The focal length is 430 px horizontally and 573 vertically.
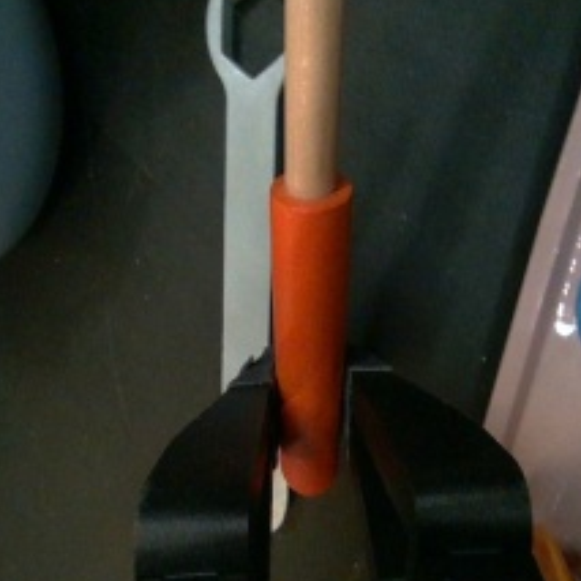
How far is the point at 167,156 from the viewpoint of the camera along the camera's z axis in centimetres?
17.2

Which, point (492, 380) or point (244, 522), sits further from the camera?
point (492, 380)

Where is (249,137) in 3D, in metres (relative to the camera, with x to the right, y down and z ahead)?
(-0.014, -0.040, 0.151)

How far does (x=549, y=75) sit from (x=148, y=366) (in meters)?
0.166

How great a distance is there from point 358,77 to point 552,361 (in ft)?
0.304

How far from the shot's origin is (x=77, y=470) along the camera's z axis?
206 mm

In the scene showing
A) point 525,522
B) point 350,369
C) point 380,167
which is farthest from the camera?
point 380,167

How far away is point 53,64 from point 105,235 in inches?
2.10

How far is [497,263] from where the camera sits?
0.137m

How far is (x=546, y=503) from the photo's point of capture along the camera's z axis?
0.138 metres

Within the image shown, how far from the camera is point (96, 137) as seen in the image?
184 millimetres

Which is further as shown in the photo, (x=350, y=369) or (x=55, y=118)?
(x=55, y=118)

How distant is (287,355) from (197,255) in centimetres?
7.7

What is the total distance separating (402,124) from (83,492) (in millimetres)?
192

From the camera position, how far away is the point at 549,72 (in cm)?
12.8

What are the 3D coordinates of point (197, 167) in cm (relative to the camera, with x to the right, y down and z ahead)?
(-3.6, -3.6, 16.8)

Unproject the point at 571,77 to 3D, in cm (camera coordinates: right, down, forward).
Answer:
(8.1, -4.6, 12.6)

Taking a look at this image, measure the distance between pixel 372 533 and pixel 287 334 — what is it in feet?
0.143

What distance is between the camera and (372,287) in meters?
0.151

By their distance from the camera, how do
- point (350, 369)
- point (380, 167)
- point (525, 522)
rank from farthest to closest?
point (380, 167) → point (350, 369) → point (525, 522)

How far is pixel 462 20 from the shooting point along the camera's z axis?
0.135 meters

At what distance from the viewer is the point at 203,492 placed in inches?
2.93

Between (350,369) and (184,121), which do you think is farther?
(184,121)
